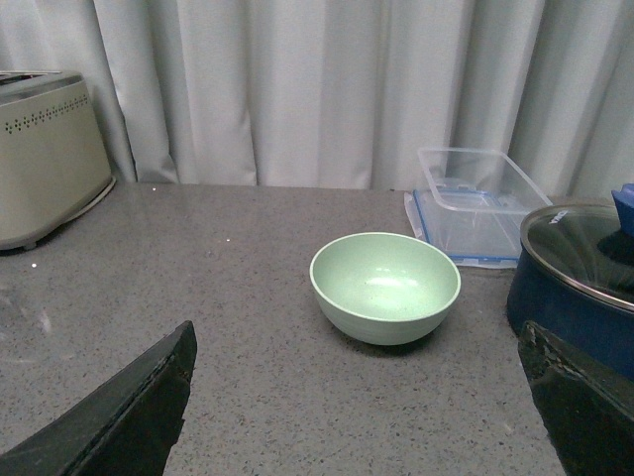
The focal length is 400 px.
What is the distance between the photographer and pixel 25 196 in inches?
18.91

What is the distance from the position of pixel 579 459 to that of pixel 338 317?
25.5cm

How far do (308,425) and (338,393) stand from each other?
0.122ft

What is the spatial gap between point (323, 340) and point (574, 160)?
53.7cm

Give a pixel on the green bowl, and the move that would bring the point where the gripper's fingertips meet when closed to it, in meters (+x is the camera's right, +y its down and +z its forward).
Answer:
[385, 287], offset (0.064, 0.024, 0.316)

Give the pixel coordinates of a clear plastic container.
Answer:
[475,202]

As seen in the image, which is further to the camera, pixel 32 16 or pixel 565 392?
pixel 32 16

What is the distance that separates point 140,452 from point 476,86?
0.656 meters

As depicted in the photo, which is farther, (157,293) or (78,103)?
(78,103)

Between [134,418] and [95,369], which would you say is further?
[95,369]

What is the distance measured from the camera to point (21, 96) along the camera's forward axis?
18.70 inches

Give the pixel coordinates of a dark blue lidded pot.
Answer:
(583,279)

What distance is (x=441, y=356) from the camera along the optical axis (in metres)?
0.349

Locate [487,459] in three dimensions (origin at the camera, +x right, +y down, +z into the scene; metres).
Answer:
(0.117, 0.148, 0.267)

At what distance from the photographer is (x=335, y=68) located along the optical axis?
1.871 ft

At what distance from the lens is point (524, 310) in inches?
14.08

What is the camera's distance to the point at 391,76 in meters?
0.588

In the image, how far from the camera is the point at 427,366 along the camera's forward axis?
1.112 ft

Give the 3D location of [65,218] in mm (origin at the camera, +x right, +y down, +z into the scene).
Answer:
(-358, -35, 557)

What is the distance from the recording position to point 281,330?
37.8 centimetres
